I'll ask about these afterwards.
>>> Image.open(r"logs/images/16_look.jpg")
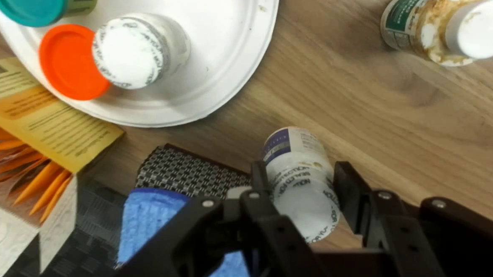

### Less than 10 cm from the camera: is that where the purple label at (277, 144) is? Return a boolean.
false

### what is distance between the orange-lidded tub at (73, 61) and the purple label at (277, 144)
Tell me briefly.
Estimated: 15.0 cm.

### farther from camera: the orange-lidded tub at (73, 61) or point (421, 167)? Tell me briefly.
Probably point (421, 167).

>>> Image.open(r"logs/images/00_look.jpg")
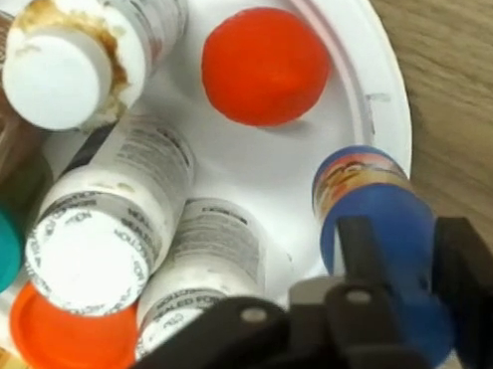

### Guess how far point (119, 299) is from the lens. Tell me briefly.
Somewhere near 23.7 cm.

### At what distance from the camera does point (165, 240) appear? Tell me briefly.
About 24.9 cm.

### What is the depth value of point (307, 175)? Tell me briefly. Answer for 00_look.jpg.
30.5 cm, roughly.

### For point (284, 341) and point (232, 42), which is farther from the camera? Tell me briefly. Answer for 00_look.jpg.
Point (232, 42) is more distant.

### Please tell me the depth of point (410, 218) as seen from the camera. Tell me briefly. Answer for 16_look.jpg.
Close to 10.2 cm.

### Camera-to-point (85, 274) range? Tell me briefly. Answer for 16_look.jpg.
44.5 cm.

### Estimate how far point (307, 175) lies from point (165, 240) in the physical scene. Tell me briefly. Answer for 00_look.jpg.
That's roughly 8.1 cm.

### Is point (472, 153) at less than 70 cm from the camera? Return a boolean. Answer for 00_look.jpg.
true

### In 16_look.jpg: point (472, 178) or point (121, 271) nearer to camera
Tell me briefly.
Point (121, 271) is nearer.

